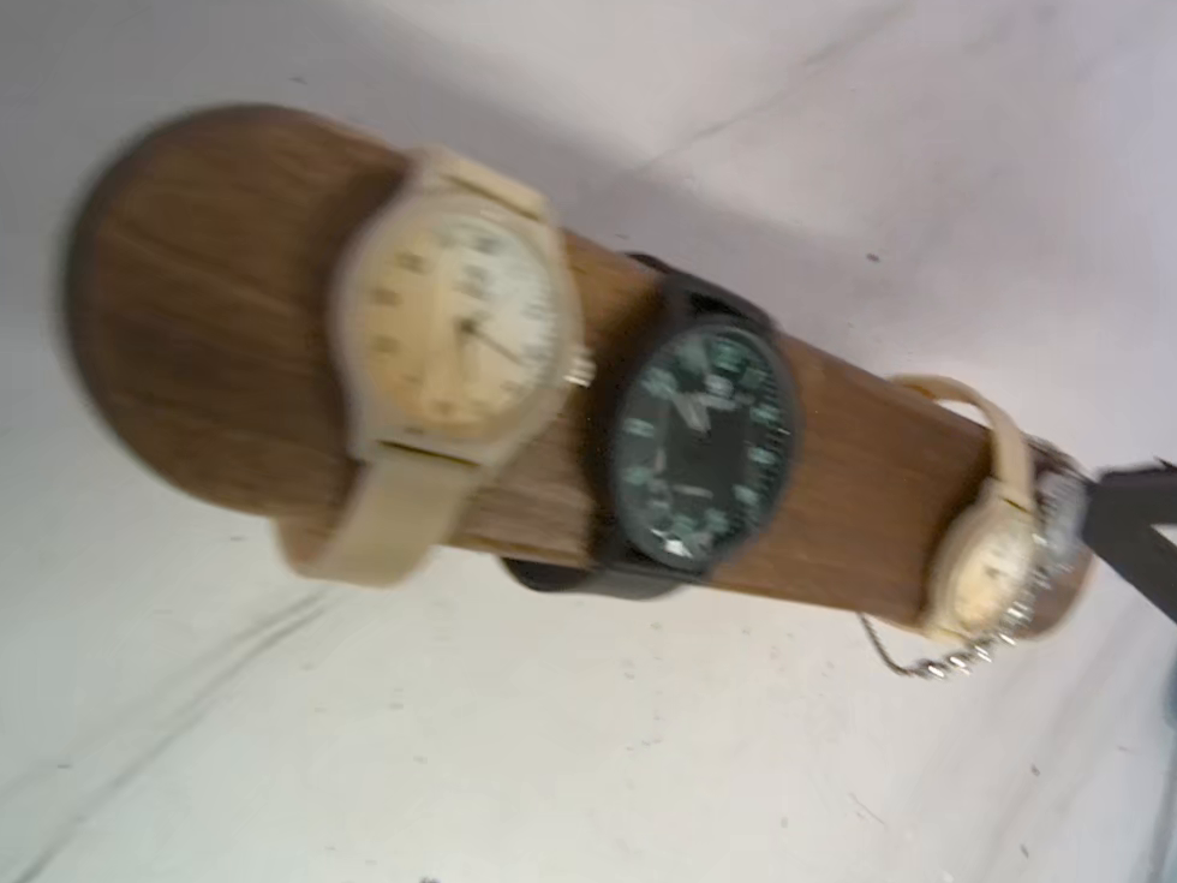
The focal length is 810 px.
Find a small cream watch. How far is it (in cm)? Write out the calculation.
Pixel: (455, 302)
Edges: (334, 355), (563, 400)
Span in pixels = √((563 − 334)² + (400 − 355)²) = 233 px
Actual span ≈ 3.0 cm
Distance = focal length × actual span / span in pixels = 810 × 3.0 / 233 = 10.4 cm
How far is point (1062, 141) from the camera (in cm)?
41.6
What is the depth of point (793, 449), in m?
0.145
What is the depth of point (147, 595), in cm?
16.1
